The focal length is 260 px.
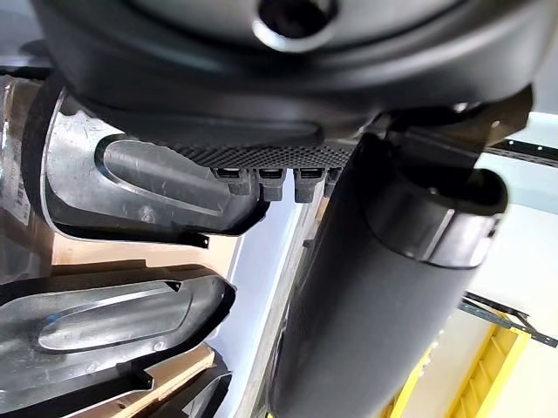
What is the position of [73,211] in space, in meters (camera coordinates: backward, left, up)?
(-0.244, 0.202, 0.009)

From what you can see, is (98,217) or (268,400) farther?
(98,217)

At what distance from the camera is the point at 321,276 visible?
2.51 inches

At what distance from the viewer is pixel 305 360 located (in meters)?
0.073

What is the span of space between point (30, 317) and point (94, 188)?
0.398 feet

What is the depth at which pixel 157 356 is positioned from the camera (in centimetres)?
35.3

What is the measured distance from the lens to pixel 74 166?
236mm

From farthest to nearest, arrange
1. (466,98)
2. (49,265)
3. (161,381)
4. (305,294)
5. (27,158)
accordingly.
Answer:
(161,381), (49,265), (27,158), (305,294), (466,98)

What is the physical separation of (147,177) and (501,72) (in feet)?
1.046

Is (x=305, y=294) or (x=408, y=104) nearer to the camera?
(x=408, y=104)

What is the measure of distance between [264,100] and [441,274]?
0.048m

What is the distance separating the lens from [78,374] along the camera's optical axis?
27.1cm

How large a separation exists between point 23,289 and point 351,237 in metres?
0.292

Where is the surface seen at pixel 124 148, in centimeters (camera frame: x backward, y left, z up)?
(-26.9, 17.1, 7.4)

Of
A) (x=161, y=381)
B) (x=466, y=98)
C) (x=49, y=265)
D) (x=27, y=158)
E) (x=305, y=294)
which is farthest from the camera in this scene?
(x=161, y=381)

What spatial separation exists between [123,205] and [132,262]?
0.073m

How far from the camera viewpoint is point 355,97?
0.045m

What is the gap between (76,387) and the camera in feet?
0.894

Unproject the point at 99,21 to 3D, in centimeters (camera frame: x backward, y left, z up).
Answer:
(-3.7, 2.8, 2.9)

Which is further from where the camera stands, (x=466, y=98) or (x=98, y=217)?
(x=98, y=217)

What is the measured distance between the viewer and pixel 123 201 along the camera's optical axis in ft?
0.917

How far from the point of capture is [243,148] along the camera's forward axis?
0.082 m

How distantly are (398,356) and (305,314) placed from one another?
0.025 meters
